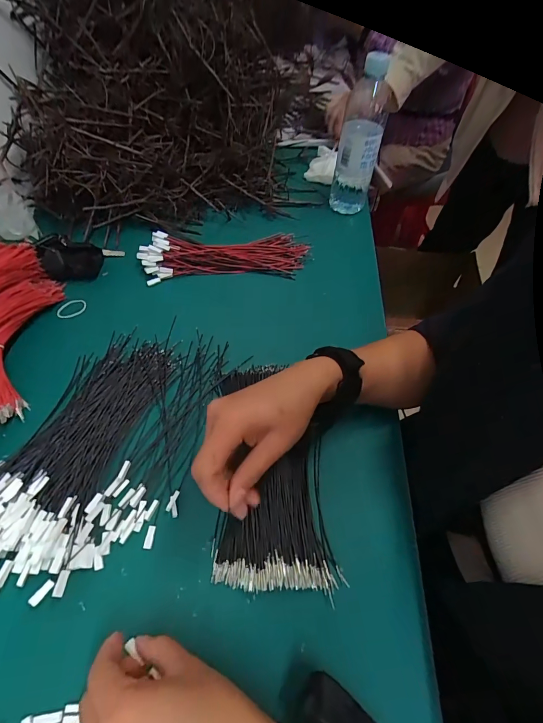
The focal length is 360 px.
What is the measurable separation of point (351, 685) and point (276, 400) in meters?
0.24

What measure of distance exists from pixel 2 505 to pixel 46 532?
49mm

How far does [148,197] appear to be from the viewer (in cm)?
59.7

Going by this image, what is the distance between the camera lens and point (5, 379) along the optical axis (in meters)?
0.42

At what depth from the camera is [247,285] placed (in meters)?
0.56

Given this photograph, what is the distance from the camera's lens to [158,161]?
58.4 centimetres

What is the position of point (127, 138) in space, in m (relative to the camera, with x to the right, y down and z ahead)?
(-0.230, -0.357, 0.577)

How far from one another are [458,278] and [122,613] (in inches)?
57.84

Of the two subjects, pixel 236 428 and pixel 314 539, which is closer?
pixel 236 428

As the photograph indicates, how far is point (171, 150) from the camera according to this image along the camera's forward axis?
0.60 metres

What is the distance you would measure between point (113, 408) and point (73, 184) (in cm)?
37.2

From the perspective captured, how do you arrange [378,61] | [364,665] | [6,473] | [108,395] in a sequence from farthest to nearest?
1. [378,61]
2. [108,395]
3. [6,473]
4. [364,665]

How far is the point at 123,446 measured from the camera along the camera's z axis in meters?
0.39

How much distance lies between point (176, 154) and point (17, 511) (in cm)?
59.5

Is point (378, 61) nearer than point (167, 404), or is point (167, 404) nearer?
point (167, 404)

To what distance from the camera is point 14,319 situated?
45.5 cm

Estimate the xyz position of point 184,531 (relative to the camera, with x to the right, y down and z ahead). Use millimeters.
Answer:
(-83, 163, 346)

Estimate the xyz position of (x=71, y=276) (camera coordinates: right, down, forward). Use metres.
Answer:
(-0.305, -0.131, 0.553)

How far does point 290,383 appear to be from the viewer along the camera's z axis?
31.0cm

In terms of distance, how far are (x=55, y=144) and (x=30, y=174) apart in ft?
0.26

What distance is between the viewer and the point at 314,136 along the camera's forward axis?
84.8 cm

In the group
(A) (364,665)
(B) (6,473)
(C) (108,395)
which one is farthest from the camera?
(C) (108,395)

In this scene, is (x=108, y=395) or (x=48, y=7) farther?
(x=48, y=7)
